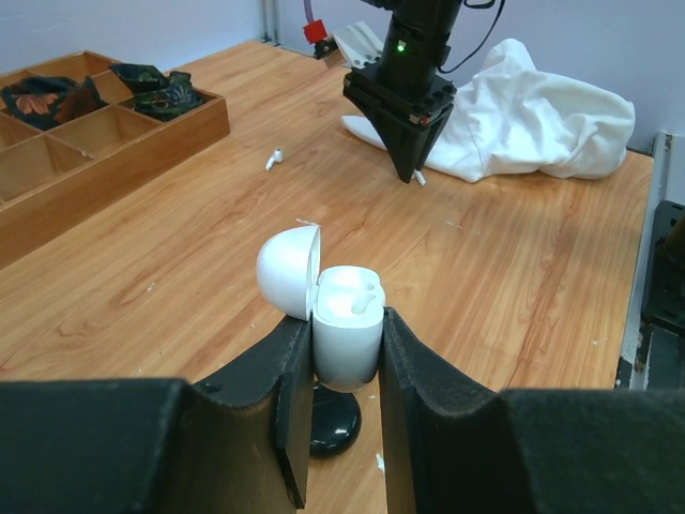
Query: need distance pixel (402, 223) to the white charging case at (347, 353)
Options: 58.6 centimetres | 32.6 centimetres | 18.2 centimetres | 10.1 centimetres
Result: 32.6 centimetres
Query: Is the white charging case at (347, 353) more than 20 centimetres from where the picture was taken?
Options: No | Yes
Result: No
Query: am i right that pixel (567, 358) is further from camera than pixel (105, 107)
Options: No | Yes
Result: No
